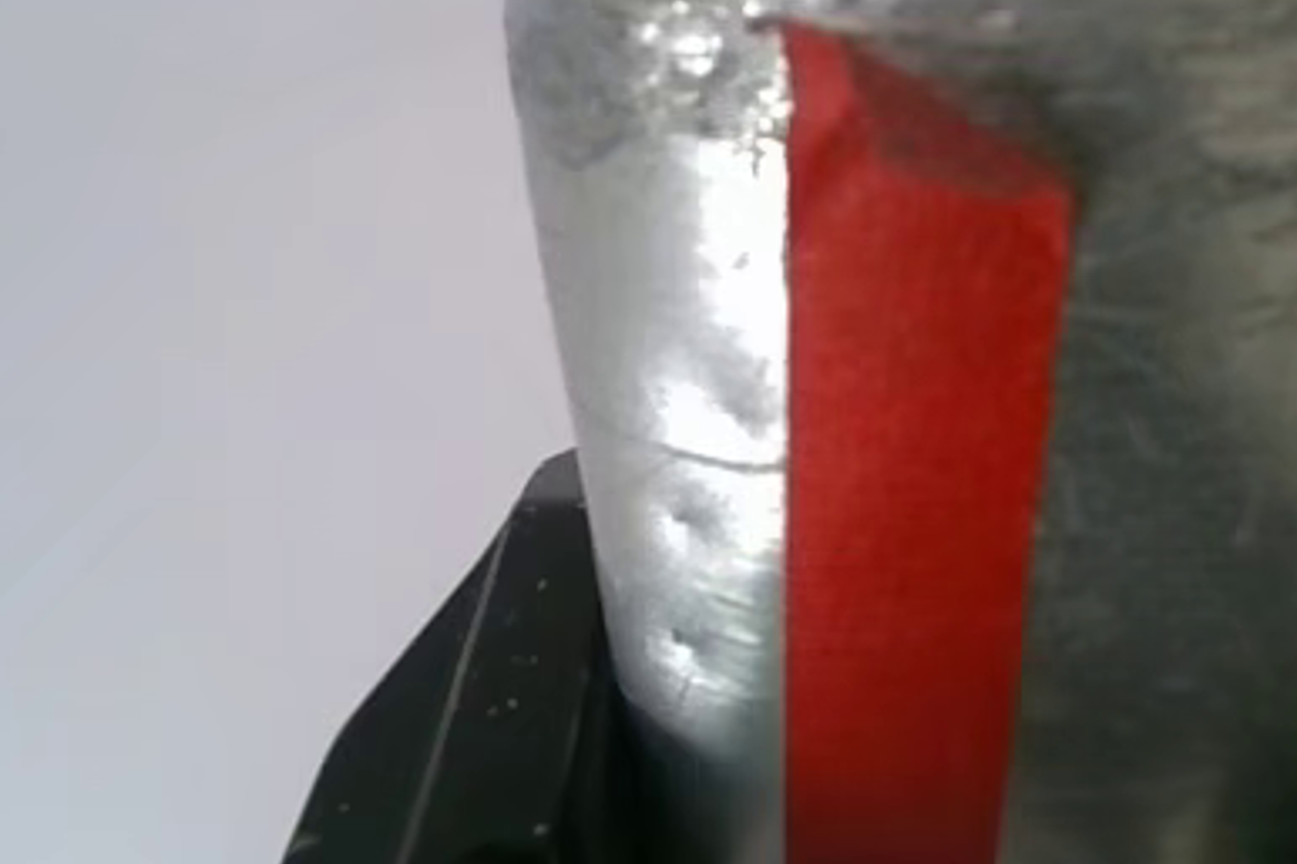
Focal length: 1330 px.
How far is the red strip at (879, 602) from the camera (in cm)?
5.7
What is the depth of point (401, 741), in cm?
6.5
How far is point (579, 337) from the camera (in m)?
0.062
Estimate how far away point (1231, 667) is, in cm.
5.9
